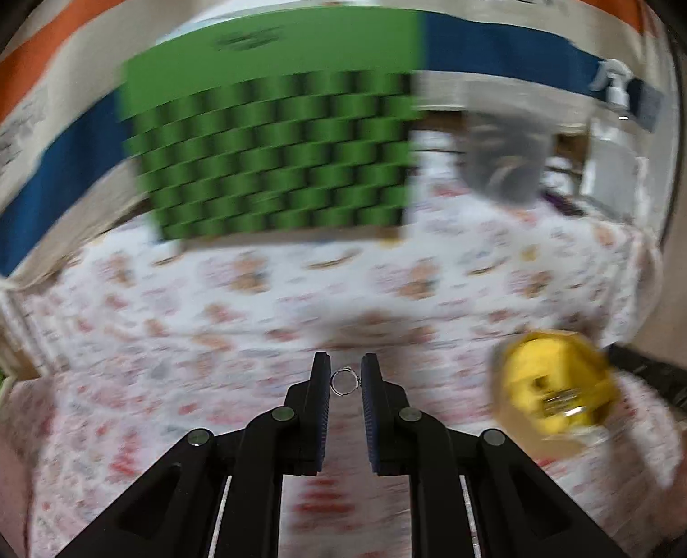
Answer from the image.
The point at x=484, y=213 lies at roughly 7.5 in from the camera.
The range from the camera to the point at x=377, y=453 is 2.6 in.
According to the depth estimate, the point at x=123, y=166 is 6.7 in from the camera.
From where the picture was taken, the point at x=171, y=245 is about 7.4 in away.
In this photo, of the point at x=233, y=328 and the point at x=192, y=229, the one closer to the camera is the point at x=192, y=229.
